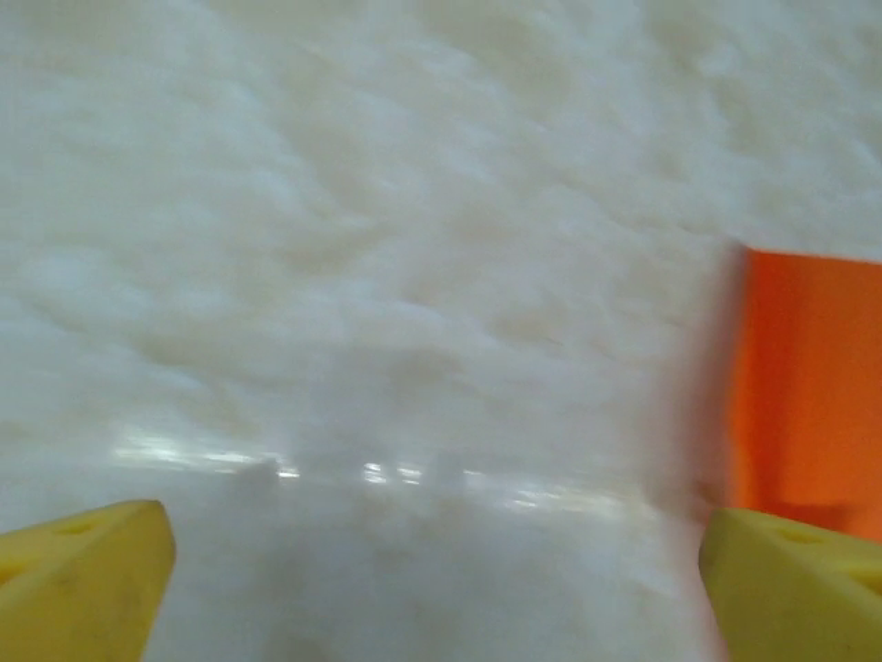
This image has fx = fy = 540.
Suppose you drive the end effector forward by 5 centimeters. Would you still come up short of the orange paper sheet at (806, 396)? Yep
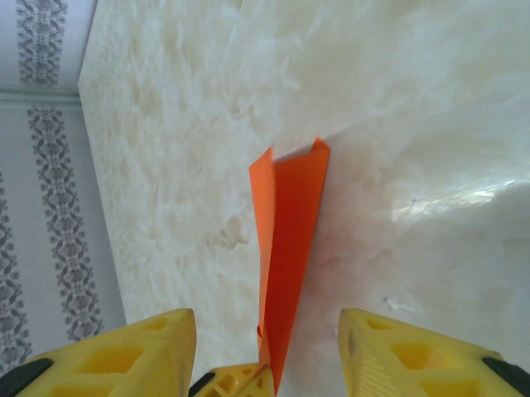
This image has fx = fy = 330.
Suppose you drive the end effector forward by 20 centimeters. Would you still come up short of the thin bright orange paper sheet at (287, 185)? Nope
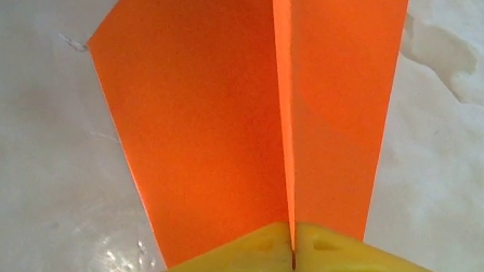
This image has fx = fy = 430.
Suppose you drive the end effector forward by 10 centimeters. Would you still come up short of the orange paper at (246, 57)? Nope
